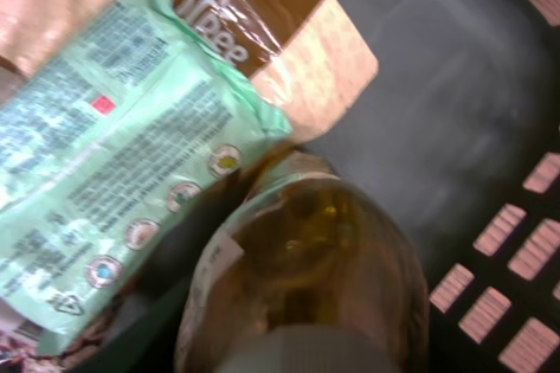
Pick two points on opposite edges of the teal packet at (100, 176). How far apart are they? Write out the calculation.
Physical size ~ 6.8 cm
Edges: (24, 85), (155, 243)
Size in the image = sqrt((155 - 24)**2 + (243 - 85)**2) = 205 px
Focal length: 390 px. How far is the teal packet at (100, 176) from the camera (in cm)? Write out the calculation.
Distance from the camera = focal length * physical size / size in the image = 390 * 6.8 / 205 = 12.9 cm
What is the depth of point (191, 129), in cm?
13.5
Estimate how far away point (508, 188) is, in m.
0.184
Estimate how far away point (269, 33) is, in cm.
14.9
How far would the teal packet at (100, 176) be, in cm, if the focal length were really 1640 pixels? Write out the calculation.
Distance from the camera = focal length * physical size / size in the image = 1640 * 6.8 / 205 = 54.4 cm
